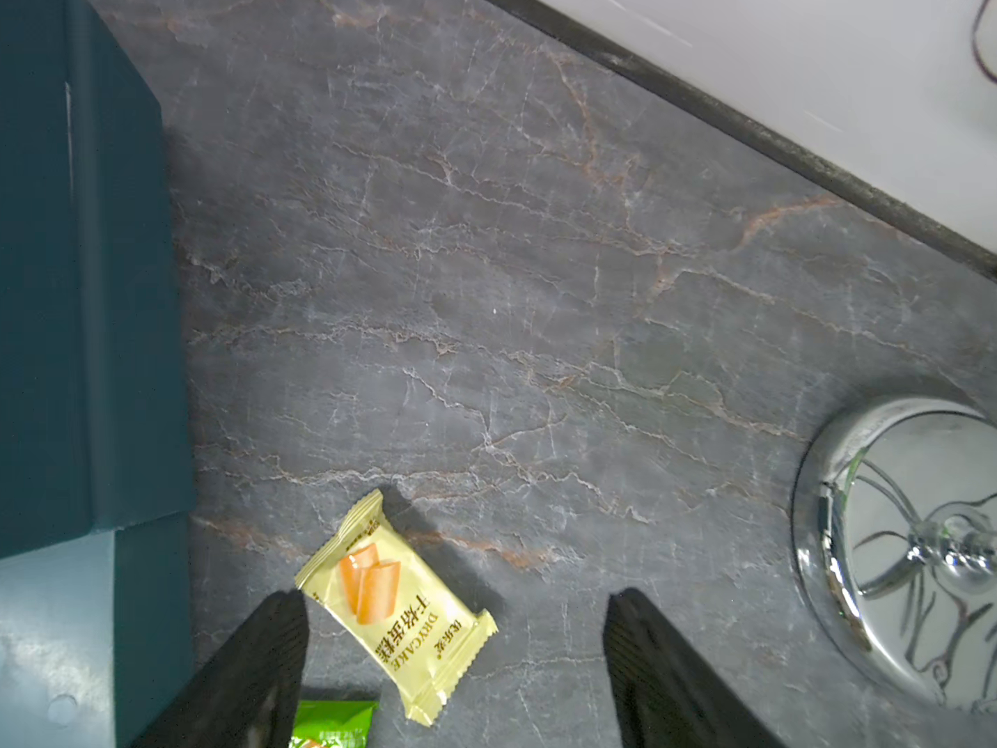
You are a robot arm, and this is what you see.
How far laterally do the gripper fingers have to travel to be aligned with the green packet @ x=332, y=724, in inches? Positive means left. 2.2
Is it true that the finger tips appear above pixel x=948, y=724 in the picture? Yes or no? Yes
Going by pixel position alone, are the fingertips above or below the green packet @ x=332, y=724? Above
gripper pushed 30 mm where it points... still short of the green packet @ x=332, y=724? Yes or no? Yes
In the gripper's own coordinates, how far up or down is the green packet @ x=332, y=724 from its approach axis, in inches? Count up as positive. -5.6
